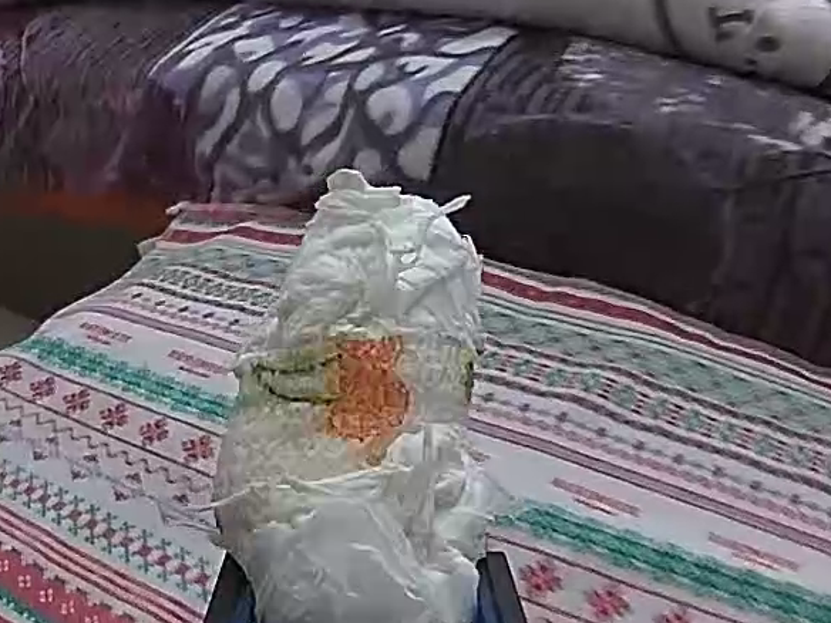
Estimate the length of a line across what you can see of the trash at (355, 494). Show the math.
Real size ~ 3.6 cm
Endpoints: (218, 473), (489, 516)
Size in pixels = sqrt((489 - 218)**2 + (516 - 473)**2) = 274 px
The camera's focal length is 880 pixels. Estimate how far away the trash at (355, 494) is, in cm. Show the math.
Depth = focal length * real size / size in pixels = 880 * 3.6 / 274 = 11.6 cm
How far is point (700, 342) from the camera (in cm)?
44.6
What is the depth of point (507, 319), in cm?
46.6
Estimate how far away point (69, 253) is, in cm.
83.6
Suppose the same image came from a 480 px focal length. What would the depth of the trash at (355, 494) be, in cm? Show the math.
Depth = focal length * real size / size in pixels = 480 * 3.6 / 274 = 6.3 cm
